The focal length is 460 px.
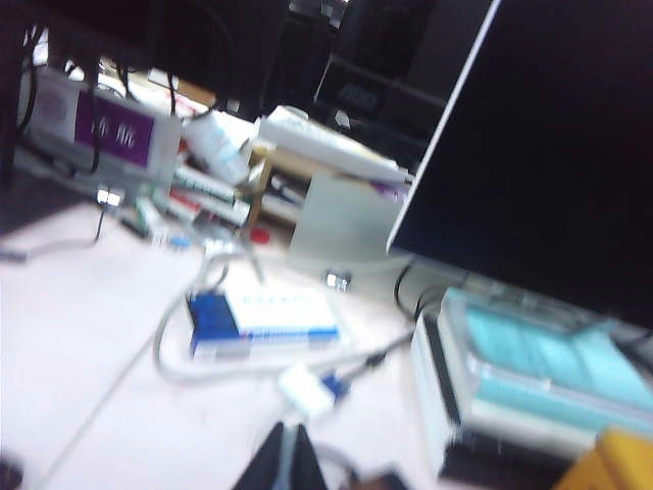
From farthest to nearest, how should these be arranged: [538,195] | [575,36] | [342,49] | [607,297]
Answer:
[342,49] → [607,297] → [538,195] → [575,36]

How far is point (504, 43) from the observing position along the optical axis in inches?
15.37

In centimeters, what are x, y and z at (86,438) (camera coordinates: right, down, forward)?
(-21.4, 16.5, 40.0)

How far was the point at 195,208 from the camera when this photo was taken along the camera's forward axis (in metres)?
0.743

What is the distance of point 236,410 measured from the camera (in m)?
0.476

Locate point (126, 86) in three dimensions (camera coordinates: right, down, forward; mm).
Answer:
(-317, -243, 705)

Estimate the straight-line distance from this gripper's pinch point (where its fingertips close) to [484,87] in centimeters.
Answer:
38.4

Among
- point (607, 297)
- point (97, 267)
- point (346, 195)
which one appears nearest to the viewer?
point (607, 297)

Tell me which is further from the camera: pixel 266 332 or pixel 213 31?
pixel 213 31

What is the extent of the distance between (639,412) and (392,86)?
0.596 m

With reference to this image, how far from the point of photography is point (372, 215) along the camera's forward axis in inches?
27.62

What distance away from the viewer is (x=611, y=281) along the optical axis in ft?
1.637

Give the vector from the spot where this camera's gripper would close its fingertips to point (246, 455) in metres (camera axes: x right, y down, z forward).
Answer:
(-0.074, 0.159, 0.342)

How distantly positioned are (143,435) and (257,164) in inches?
22.45

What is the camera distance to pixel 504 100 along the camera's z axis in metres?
0.412

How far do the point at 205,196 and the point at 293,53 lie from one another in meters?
1.184

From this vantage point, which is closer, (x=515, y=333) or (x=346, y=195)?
(x=515, y=333)

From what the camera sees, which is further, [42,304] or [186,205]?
[186,205]

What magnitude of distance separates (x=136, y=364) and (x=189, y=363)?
5.3 centimetres

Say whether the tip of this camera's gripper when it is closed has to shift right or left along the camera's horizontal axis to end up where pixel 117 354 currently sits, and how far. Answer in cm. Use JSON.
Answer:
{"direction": "left", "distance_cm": 21.8}

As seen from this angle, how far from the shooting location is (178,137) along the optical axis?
26.66 inches

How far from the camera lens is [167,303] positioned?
22.83 inches

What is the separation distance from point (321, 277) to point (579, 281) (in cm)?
37.7

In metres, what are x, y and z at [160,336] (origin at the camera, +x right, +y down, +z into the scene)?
(-0.199, 0.102, 0.529)

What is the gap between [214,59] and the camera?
72.6 centimetres

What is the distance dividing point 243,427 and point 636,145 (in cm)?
46.1

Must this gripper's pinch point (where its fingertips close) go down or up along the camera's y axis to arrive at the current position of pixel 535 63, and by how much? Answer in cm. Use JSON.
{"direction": "up", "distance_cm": 19.4}
